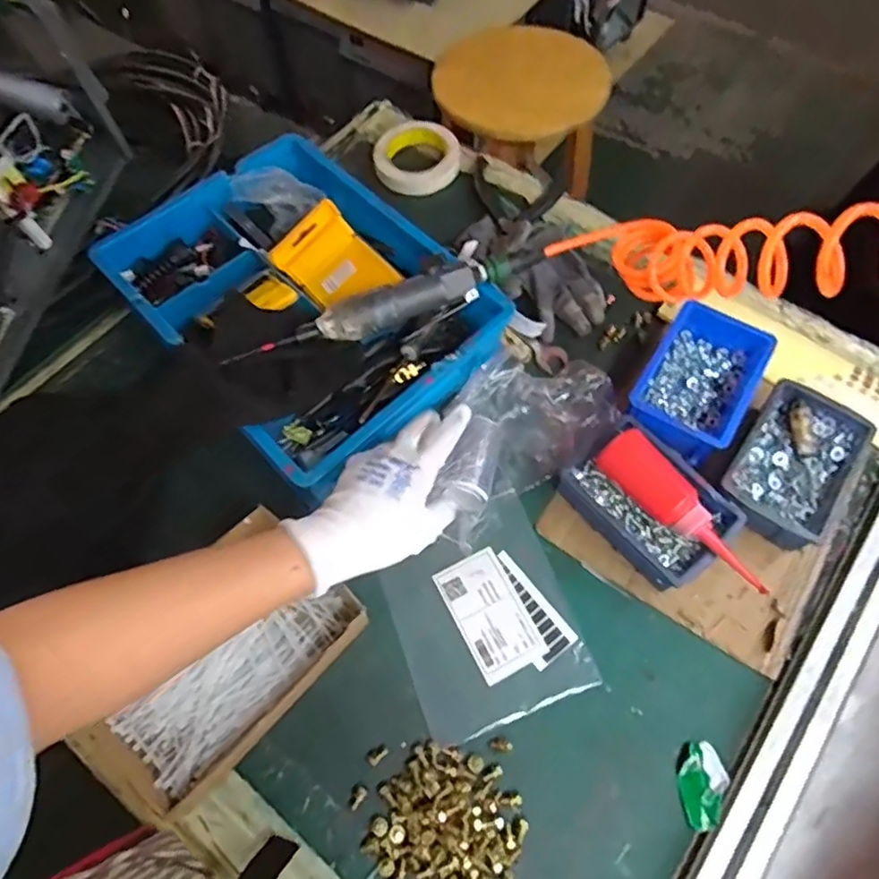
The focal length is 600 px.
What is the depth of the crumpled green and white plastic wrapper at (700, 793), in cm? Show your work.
Edge pixels: (696, 741), (709, 832)
Real span ~ 7.2 cm
Apparent span = sqrt((709 - 696)**2 + (832 - 741)**2) = 92 px
Depth = focal length * real span / apparent span = 600 * 7.2 / 92 = 47.0 cm
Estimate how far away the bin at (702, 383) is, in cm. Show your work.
Edge pixels: (734, 319), (666, 445)
Real span ~ 14.2 cm
Apparent span = sqrt((734 - 666)**2 + (445 - 319)**2) = 143 px
Depth = focal length * real span / apparent span = 600 * 14.2 / 143 = 59.6 cm
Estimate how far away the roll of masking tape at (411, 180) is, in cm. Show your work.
Edge pixels: (372, 158), (461, 158)
Real span ~ 11.6 cm
Apparent span = 461 - 372 = 89 px
Depth = focal length * real span / apparent span = 600 * 11.6 / 89 = 78.2 cm
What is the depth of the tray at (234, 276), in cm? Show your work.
Edge pixels: (195, 185), (407, 424)
Real span ~ 33.5 cm
Apparent span = sqrt((407 - 195)**2 + (424 - 185)**2) = 319 px
Depth = focal length * real span / apparent span = 600 * 33.5 / 319 = 63.0 cm
